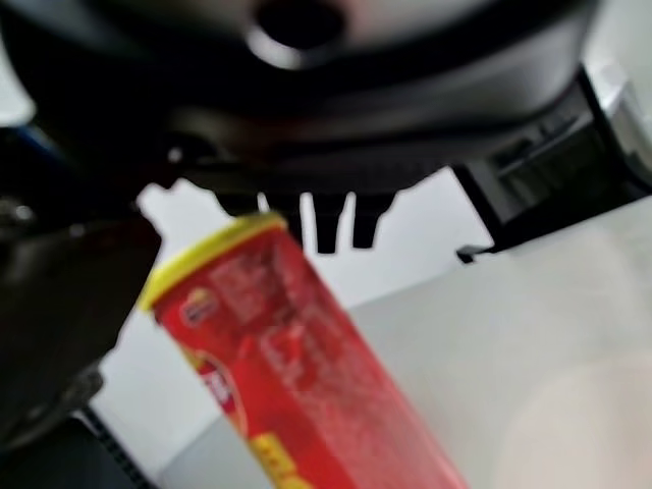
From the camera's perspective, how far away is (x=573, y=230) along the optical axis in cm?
37.6

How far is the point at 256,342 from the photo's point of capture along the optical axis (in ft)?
0.46

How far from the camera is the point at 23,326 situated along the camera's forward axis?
7.4 centimetres

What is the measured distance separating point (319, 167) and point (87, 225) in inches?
2.25

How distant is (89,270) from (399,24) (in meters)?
0.09

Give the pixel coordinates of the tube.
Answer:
(296, 368)

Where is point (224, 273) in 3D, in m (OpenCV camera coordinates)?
(-0.045, 0.008, 0.139)

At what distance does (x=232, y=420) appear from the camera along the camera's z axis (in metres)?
0.14

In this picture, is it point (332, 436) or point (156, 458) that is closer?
point (332, 436)

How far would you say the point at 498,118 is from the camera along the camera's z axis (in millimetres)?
56

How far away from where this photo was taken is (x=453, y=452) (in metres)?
0.23

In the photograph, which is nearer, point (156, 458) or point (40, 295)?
point (40, 295)

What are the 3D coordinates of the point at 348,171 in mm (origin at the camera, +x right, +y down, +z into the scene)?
(6, -20, 73)

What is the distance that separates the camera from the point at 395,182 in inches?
3.13

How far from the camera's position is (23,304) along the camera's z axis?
7.1 centimetres

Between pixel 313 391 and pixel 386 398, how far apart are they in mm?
46

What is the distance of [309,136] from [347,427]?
14.1 centimetres

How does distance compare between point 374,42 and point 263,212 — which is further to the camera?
point 263,212
